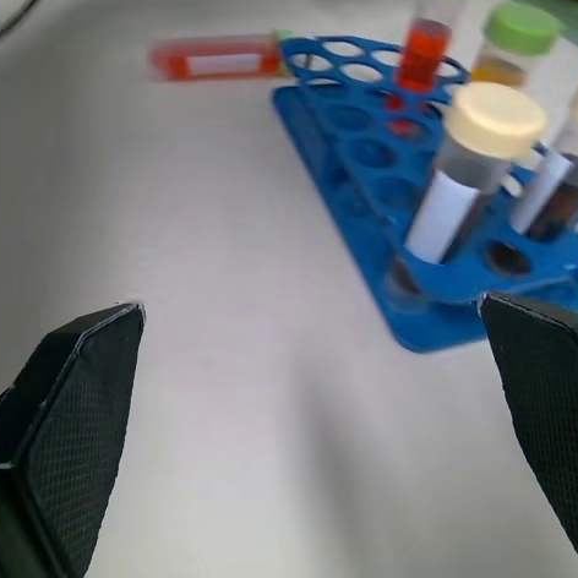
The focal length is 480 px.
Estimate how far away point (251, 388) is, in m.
0.224
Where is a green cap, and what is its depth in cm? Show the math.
Pixel: (524, 30)
Edges: (488, 18), (554, 40)
Apparent span = √((554 − 488)² + (40 − 18)²) = 70 px
True span ≈ 3.3 cm
Depth = focal length × true span / apparent span = 480 × 3.3 / 70 = 22.6 cm
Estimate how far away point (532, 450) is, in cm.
8.1
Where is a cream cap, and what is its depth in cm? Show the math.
Pixel: (491, 119)
Edges: (452, 103), (538, 138)
Apparent span = √((538 − 452)² + (138 − 103)²) = 93 px
True span ≈ 3.2 cm
Depth = focal length × true span / apparent span = 480 × 3.2 / 93 = 16.5 cm
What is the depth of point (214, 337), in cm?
23.9
